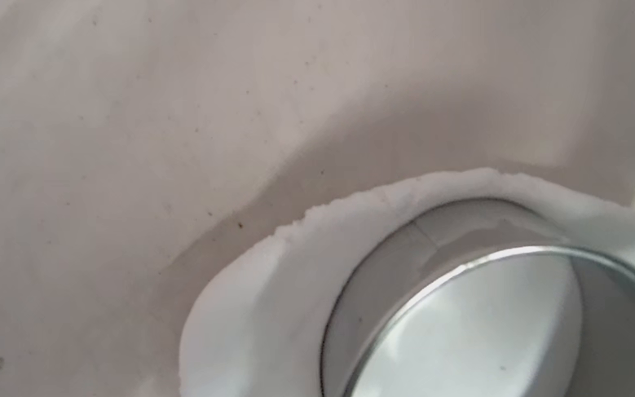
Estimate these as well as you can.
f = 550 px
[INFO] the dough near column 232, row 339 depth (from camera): 118 millimeters
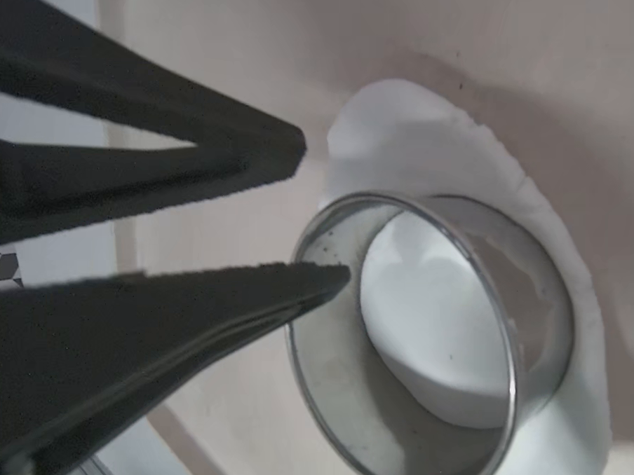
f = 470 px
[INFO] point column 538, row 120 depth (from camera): 103 millimeters
